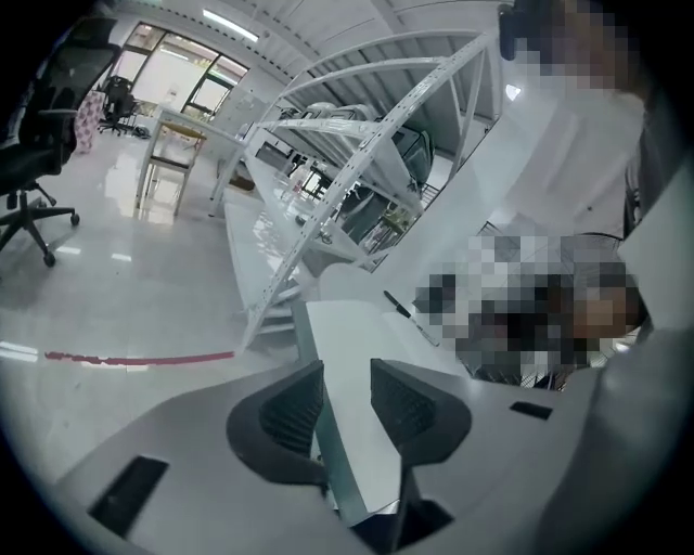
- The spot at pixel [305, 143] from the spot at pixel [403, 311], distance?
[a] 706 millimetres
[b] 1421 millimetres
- b
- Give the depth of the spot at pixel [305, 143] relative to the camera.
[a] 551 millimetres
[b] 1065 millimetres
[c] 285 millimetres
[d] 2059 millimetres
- b
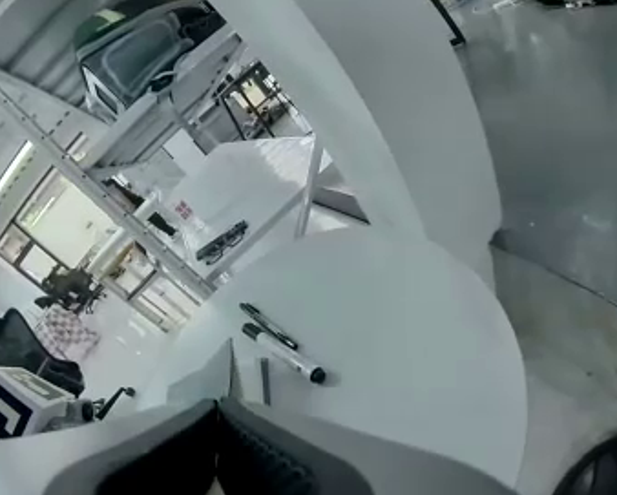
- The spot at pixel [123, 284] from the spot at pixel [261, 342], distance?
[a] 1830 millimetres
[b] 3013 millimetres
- a
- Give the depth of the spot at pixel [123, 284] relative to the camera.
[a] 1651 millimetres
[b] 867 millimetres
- a
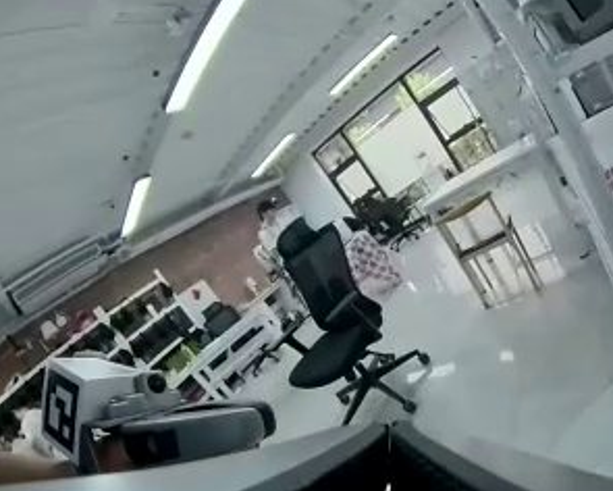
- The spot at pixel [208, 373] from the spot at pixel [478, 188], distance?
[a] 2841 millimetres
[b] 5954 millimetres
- a
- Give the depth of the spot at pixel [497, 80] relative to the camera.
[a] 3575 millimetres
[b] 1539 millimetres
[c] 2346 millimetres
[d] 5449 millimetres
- a
